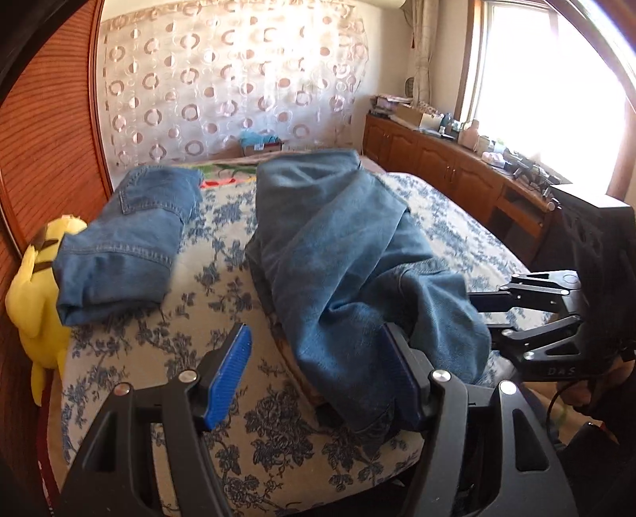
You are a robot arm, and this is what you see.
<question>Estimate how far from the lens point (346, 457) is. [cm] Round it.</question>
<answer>Around 13 centimeters.</answer>
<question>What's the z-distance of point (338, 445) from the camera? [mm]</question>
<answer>Around 142 millimeters.</answer>
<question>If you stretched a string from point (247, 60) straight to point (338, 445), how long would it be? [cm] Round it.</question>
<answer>Around 216 centimeters.</answer>
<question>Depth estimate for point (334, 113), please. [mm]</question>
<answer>Around 1867 millimeters.</answer>
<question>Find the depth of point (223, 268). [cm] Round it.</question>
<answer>Around 27 centimeters.</answer>
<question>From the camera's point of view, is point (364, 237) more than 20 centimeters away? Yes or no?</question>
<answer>No.</answer>
